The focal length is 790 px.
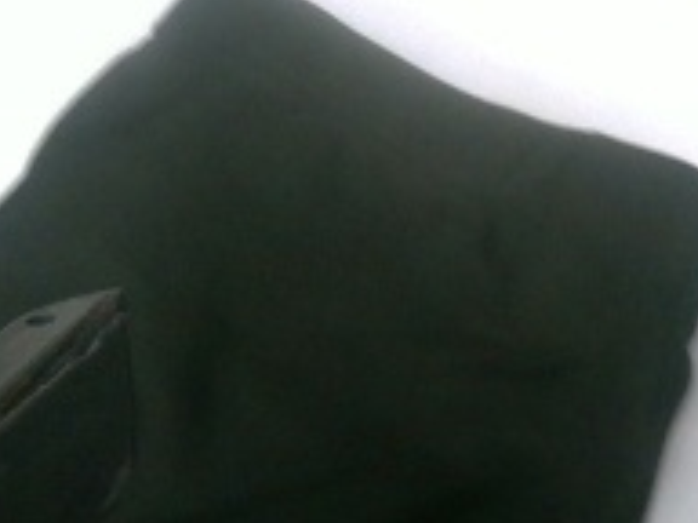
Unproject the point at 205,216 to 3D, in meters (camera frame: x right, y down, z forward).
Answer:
(-0.037, -0.012, 0.206)

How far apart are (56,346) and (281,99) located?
0.488ft

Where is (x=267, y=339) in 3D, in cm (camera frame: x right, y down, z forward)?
(-1.9, 1.9, 18.9)

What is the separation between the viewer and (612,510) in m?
0.163

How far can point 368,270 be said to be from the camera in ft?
0.622

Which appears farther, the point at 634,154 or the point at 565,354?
the point at 634,154

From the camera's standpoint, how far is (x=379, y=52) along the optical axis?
0.224m

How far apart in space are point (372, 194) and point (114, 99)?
0.280ft

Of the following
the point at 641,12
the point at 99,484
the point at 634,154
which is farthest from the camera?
the point at 641,12

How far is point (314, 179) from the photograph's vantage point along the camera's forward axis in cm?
20.3

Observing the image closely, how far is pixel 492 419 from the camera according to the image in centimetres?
17.1

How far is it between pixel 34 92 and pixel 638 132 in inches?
6.99

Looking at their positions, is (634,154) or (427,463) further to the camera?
(634,154)

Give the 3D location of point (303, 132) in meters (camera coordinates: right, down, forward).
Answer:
(-0.012, -0.034, 0.212)

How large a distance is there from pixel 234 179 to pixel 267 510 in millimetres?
86

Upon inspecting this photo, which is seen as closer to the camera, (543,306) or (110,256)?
(543,306)

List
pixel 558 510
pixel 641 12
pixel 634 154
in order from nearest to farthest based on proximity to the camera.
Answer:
pixel 558 510 < pixel 634 154 < pixel 641 12

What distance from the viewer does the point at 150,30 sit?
24.4cm

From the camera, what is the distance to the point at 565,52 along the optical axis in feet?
0.765

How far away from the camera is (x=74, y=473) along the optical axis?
0.081 metres

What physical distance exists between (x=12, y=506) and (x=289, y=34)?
17.8 cm

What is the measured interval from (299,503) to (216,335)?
1.78 inches

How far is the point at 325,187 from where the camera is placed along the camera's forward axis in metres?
0.201
